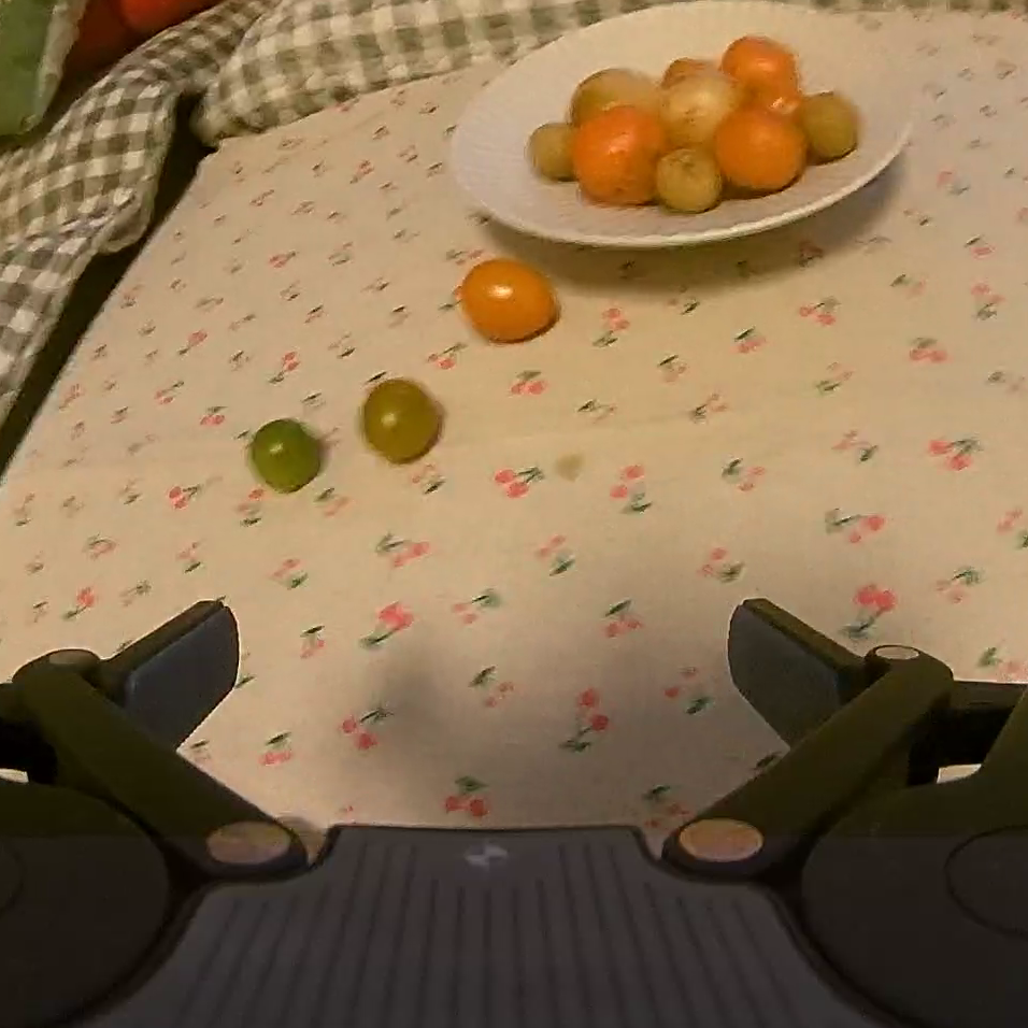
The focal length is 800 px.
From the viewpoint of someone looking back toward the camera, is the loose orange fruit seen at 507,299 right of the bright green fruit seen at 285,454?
no
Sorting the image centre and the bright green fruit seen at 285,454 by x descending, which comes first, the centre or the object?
the centre
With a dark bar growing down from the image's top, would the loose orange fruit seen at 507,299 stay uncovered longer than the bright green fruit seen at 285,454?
no
